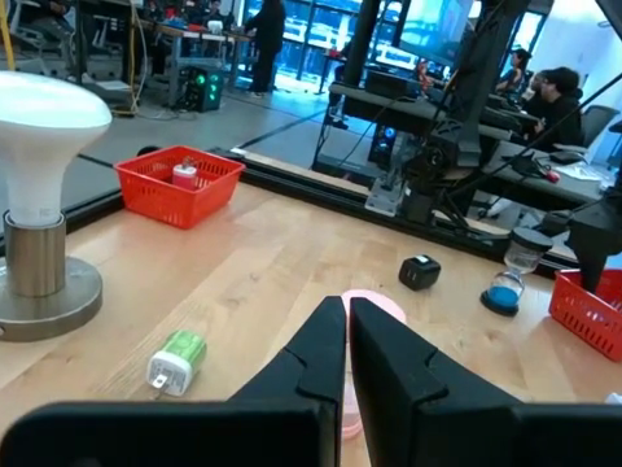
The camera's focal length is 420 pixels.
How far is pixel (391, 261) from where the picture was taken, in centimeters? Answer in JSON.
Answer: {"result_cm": 56.6}
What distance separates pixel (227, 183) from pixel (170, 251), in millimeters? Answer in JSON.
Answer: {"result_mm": 146}
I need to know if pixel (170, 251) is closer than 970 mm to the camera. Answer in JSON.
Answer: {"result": true}
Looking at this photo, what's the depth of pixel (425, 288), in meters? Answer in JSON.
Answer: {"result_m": 0.518}
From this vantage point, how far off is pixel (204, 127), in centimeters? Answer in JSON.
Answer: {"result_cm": 425.6}
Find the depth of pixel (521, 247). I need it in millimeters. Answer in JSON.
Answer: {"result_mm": 483}
